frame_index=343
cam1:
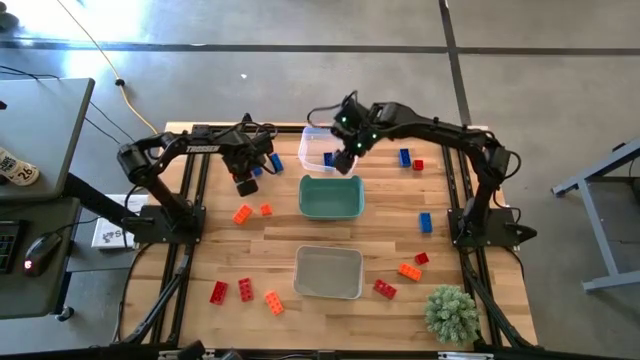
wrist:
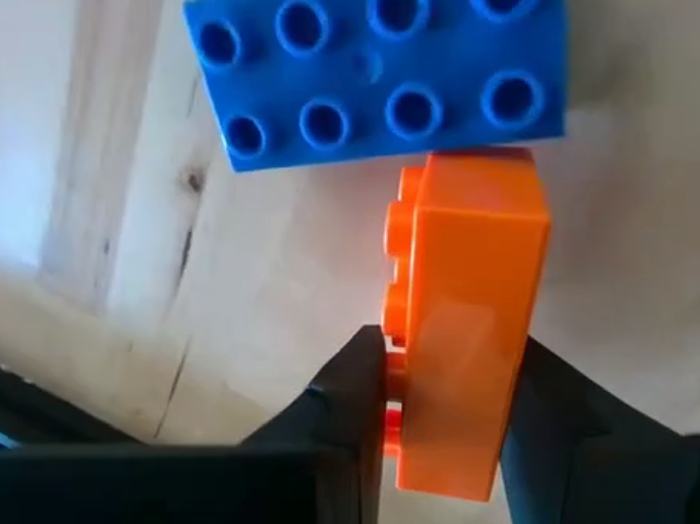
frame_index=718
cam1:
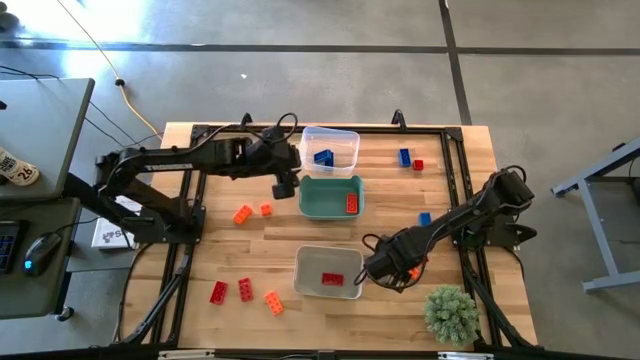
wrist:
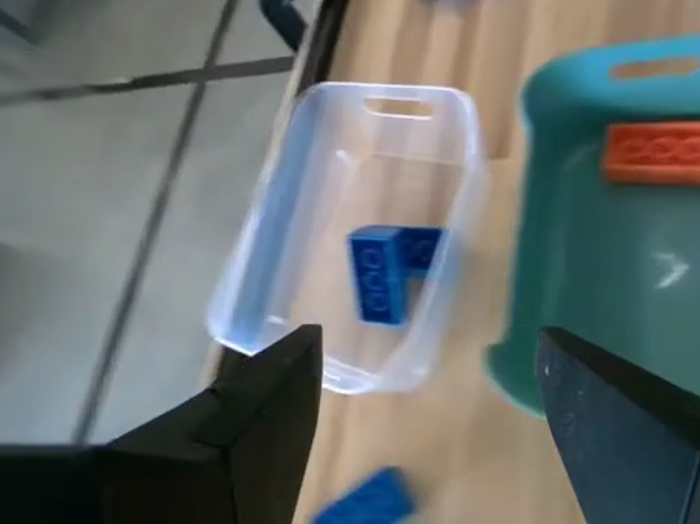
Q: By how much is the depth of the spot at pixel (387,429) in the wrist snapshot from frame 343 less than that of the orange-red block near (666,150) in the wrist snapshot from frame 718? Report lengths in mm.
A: 192 millimeters
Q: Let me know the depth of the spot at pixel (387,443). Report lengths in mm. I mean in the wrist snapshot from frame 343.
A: 93 millimeters
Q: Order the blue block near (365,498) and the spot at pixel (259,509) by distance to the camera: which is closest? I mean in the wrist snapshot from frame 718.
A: The spot at pixel (259,509)
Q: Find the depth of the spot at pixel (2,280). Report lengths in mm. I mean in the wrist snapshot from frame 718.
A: 2237 millimeters
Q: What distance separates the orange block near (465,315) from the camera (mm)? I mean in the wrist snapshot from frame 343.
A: 75 millimeters
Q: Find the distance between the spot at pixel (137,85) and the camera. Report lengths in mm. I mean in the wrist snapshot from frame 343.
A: 122 millimeters
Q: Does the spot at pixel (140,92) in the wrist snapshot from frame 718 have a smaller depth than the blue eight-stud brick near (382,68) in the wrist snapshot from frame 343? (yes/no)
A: No
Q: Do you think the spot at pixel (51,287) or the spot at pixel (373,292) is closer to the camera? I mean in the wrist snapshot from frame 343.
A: The spot at pixel (373,292)
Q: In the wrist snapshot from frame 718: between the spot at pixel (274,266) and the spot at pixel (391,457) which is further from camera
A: The spot at pixel (274,266)
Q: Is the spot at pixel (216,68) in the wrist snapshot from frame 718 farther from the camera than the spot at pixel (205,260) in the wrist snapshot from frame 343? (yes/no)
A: Yes
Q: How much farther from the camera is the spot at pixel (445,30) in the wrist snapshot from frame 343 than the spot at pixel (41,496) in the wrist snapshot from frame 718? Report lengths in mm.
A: 37 millimeters
